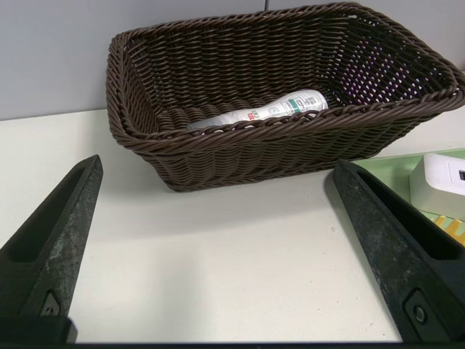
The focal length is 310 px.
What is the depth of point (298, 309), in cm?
23.6
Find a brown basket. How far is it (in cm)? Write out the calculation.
Position in the image: (271, 140)
Opposite edges: (108, 117), (456, 67)
Apparent size = √((456 − 108)² + (117 − 67)²) = 352 px
True size ≈ 29.7 cm
Depth = focal length × true size / apparent size = 310 × 29.7 / 352 = 26.2 cm
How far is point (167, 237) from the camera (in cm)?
28.7
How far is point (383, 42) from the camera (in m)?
0.326
